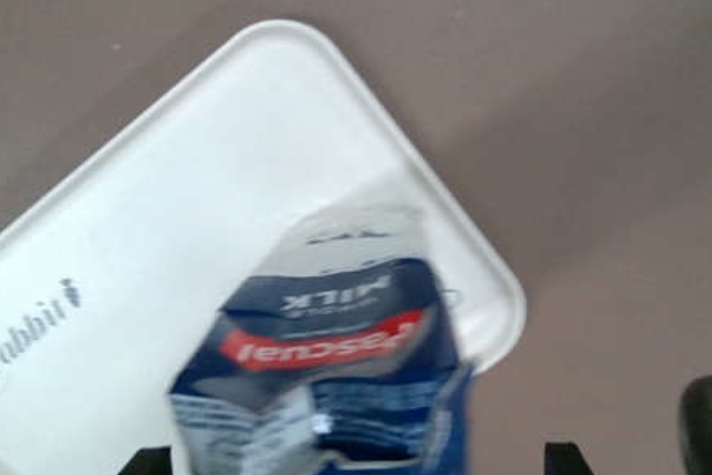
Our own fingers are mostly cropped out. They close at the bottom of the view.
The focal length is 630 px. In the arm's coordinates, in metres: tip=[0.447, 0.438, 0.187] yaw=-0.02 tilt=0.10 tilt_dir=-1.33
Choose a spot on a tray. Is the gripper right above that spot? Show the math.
Tray: pixel (33, 368)
Where the gripper would land: (359, 454)
Error right in the picture ≈ -0.180 m
Error up in the picture ≈ -0.052 m (measured in the arm's xy plane; from this camera angle, the point appears above the landing spot)
Picture right, in the arm's axes = (cos(yaw), sin(yaw)) = (cos(-0.02), sin(-0.02)) = (1.000, -0.020)
Picture up, in the arm's axes = (-sin(yaw), cos(yaw)) = (0.020, 1.000)
Move = error right × picture right + error up × picture up = -0.180 × (1.000, -0.020) + (-0.052) × (0.020, 1.000) = (-0.181, -0.048) m
Target = tip + move = (0.447, 0.438) + (-0.181, -0.048) = (0.266, 0.390) m
Distance to move = √((-0.181)² + (-0.048)²) = 0.187 m
Lined up (within 0.02 m)? 0.187 ≥ 0.02, so no
